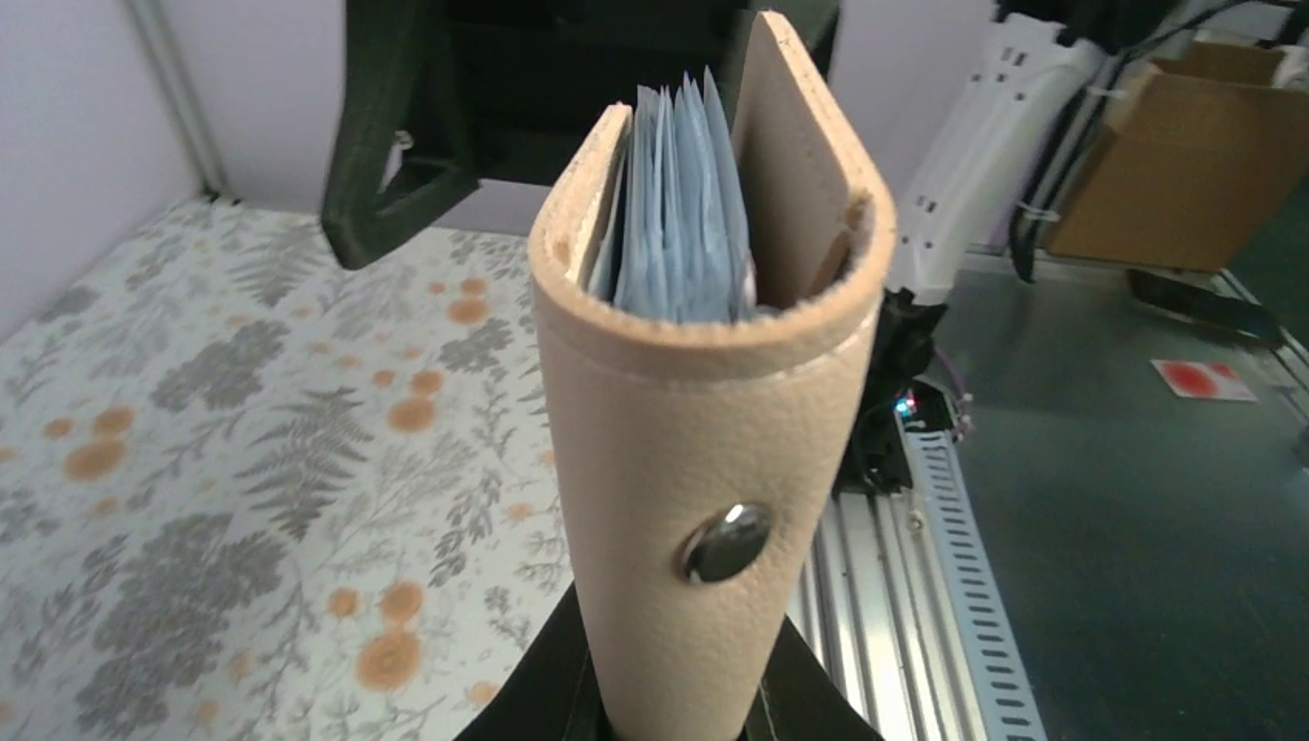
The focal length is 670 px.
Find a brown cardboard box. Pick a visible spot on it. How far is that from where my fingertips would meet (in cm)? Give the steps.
Where the fingertips would meet: at (670, 610), depth ≈ 9.5 cm
Brown cardboard box: at (1197, 162), depth ≈ 75.7 cm
Forward = object depth − fingertip depth = 75.7 − 9.5 = 66.2 cm
Right of the fingertips ≈ 61.7 cm
Down from the fingertips ≈ -27.0 cm
Distance = √(forward² + right² + down²) = √(66.2² + 61.7² + (-27.0)²) = 94.4 cm
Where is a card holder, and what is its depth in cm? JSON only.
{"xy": [701, 409], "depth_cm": 3.8}
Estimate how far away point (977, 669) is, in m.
0.456
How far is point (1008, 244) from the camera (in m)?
0.837
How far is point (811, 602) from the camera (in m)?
0.487
